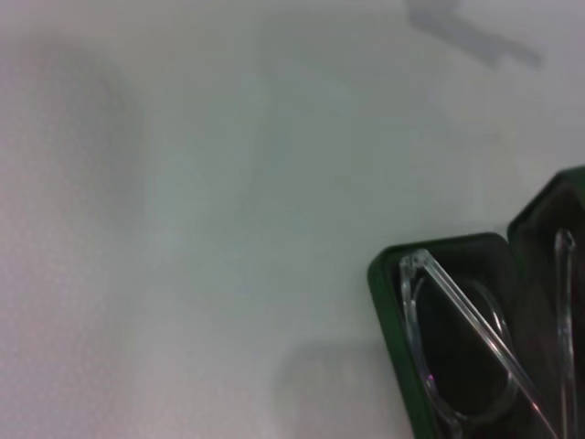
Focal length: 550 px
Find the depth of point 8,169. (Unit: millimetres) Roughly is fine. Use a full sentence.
From the viewpoint of this photo, point 8,169 is 212 millimeters away.

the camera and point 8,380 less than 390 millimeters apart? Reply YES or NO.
YES

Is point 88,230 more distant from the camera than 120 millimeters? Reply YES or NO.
YES

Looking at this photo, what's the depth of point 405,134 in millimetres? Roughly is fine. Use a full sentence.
Point 405,134 has a depth from the camera of 278 millimeters.

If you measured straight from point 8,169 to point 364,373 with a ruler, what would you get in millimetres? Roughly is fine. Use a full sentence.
Point 364,373 lies at a distance from point 8,169 of about 158 millimeters.

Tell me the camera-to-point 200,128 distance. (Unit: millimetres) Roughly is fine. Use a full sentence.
From the lens, point 200,128 is about 244 millimeters away.

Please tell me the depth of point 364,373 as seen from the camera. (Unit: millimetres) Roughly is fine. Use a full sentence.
From where the picture was taken, point 364,373 is about 220 millimeters away.

